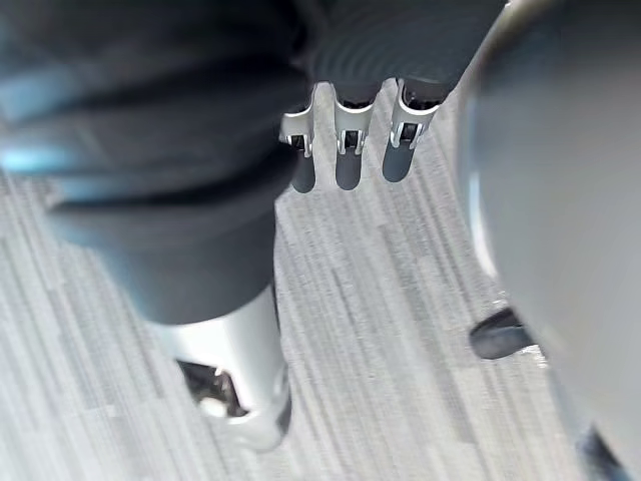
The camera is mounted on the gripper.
Relative to the camera, is pixel <249, 397> farther off than pixel <241, 459>? Return a boolean.
False
How far does pixel <618, 22> lie from the point of view of this shot (inches)?
About 3.6 in.
Does pixel <515, 355> lie beyond 46 in of the camera? Return a boolean.
False
how far is pixel <241, 459> from pixel <229, 455> in real life
Use inches.
About 1.4 in.
